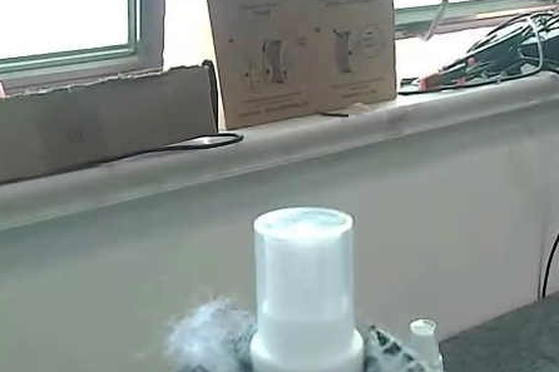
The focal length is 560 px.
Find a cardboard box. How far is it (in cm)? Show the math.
Pixel: (31, 134)
Edges: (65, 86), (80, 166)
Size in the image = sqrt((80 - 65)**2 + (166 - 86)**2) = 81 px
Physical size ~ 5.1 cm
Distance = focal length * physical size / size in the image = 560 * 5.1 / 81 = 35.3 cm
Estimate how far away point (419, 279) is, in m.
0.57
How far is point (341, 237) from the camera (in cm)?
11.0
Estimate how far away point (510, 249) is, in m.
0.61
